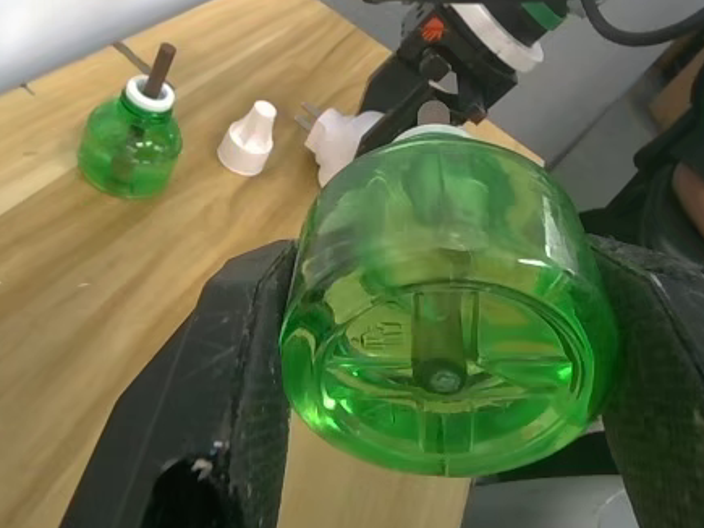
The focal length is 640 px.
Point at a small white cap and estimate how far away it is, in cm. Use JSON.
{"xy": [246, 144], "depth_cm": 32.9}
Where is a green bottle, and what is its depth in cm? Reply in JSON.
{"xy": [452, 339], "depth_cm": 7.9}
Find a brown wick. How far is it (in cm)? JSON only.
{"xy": [152, 88], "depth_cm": 27.3}
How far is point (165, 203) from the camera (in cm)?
30.0
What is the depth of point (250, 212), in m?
0.321
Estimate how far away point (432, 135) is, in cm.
9.8
